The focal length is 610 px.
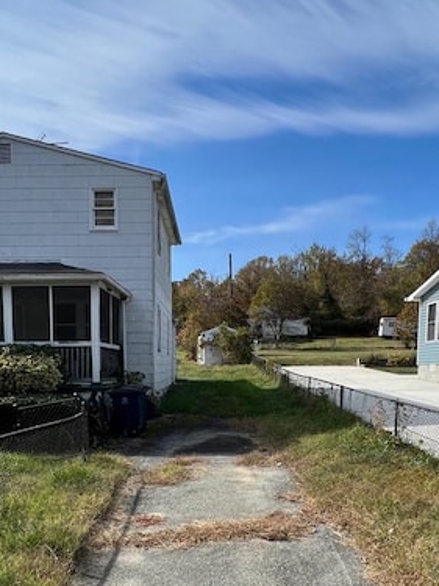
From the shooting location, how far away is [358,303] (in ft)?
176

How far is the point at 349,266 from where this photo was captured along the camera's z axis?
56382 millimetres

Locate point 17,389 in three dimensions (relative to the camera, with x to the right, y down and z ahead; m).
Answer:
(-3.53, 1.70, 10.40)

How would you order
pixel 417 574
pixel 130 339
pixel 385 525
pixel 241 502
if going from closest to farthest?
pixel 417 574
pixel 385 525
pixel 241 502
pixel 130 339

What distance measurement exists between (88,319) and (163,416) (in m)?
3.47

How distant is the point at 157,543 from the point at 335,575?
170 centimetres

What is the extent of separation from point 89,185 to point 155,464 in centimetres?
909

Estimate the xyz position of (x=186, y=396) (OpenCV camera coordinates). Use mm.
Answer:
(-1005, 3141, 18134)

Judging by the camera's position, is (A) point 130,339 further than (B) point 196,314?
No

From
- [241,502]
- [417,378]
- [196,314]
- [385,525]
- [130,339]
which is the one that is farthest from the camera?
[196,314]

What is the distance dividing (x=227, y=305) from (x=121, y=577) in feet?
153

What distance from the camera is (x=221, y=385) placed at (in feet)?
72.0

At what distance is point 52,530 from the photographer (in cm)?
501

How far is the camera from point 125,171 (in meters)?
16.0

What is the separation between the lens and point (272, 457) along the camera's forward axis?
30.0 feet

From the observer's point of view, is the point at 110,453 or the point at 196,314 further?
the point at 196,314

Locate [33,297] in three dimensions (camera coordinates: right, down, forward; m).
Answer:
(-4.91, 0.19, 16.22)

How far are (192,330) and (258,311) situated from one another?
6764mm

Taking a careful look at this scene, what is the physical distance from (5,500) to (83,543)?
1.12 m

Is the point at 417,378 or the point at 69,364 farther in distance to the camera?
the point at 417,378

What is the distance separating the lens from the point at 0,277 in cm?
1209

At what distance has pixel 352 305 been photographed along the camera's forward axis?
53.4 meters

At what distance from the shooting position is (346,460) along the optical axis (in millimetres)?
7749
